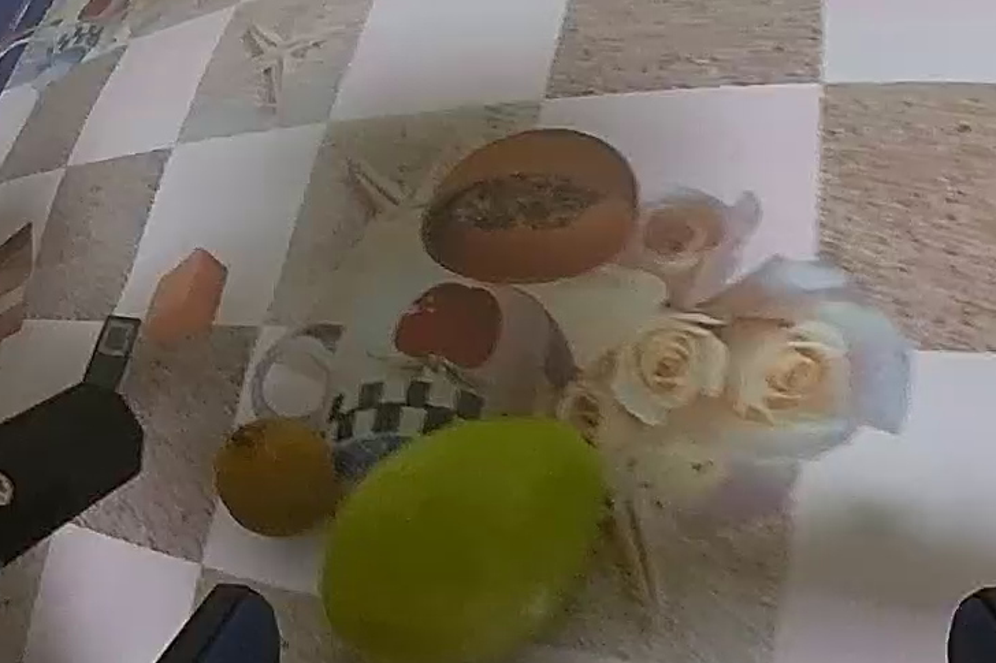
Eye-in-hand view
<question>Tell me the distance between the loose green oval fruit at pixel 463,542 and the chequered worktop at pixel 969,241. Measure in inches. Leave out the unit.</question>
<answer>4.3</answer>
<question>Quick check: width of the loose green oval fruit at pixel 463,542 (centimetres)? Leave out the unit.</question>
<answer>5.2</answer>
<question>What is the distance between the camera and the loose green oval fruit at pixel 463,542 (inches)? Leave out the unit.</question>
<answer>5.0</answer>
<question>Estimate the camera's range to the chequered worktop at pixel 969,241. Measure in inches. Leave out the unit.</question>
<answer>5.9</answer>
